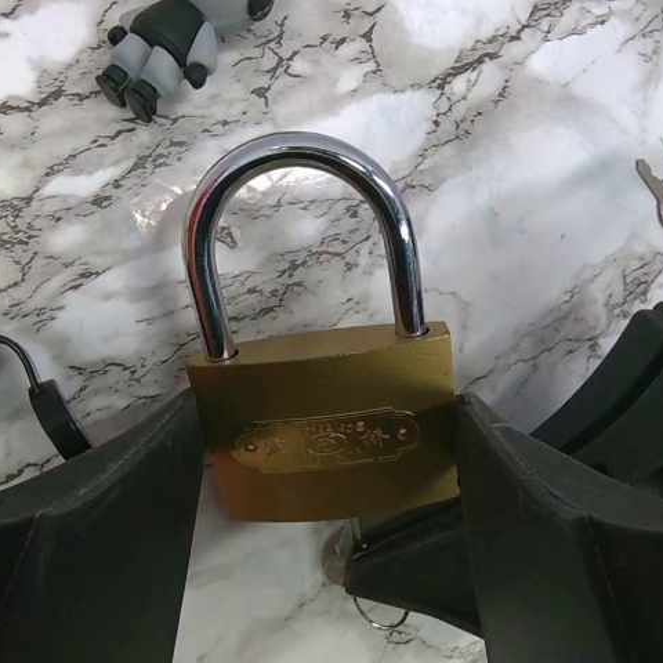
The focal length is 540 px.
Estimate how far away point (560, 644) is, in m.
0.074
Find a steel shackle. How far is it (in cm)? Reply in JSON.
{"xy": [270, 152], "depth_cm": 11.4}
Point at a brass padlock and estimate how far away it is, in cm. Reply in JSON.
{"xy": [328, 424], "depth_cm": 13.8}
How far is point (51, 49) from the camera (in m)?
0.131
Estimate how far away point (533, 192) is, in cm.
20.5
